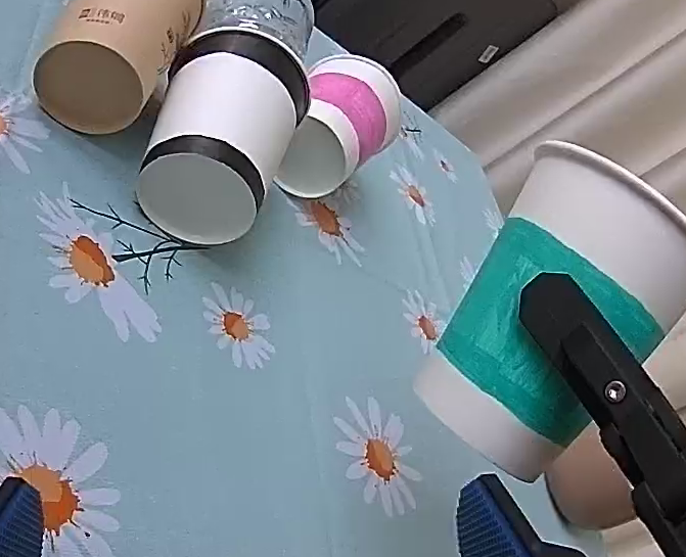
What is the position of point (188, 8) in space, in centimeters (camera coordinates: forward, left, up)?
(28.1, 7.1, 13.2)

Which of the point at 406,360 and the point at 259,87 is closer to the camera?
the point at 259,87

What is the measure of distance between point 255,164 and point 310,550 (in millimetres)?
163

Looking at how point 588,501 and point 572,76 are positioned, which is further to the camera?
point 572,76

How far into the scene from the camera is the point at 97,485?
18.6 centimetres

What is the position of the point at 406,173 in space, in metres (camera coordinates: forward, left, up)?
(0.548, -0.056, 0.092)

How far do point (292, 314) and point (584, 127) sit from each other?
107.2cm

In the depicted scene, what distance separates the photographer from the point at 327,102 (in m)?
0.352

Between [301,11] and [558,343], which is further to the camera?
[301,11]

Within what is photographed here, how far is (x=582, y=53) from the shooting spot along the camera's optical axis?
124.3 cm

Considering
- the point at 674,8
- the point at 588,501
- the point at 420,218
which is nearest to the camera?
the point at 588,501

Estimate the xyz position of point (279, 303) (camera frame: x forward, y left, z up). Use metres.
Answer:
(0.315, 0.032, -0.012)

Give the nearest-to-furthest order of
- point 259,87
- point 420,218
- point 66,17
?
1. point 66,17
2. point 259,87
3. point 420,218

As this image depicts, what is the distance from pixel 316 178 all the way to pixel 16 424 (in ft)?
0.753

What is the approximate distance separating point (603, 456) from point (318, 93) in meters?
0.316

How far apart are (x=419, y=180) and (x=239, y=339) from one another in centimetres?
32.8

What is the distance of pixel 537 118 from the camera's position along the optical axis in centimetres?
130.4

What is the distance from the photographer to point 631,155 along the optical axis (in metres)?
1.134

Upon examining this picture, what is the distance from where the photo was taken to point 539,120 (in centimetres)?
129.3

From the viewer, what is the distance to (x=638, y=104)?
44.30 inches

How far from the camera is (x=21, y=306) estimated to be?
0.198 meters

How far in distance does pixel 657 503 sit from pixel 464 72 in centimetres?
138.5

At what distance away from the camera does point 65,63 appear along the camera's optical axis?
0.764 feet
